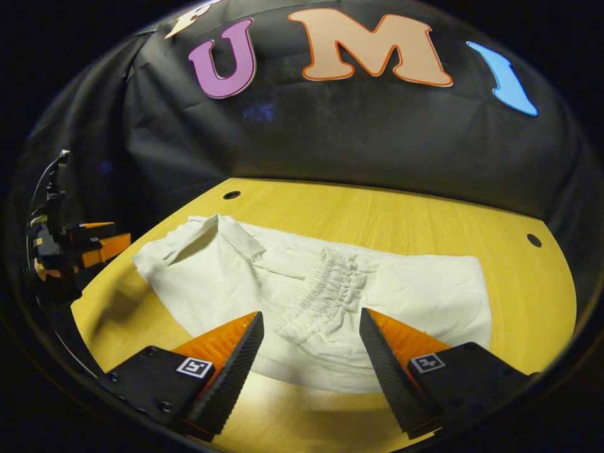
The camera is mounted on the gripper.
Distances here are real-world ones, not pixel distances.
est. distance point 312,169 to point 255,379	56.5 cm
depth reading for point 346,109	39.6 cm
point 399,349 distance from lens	8.0 cm
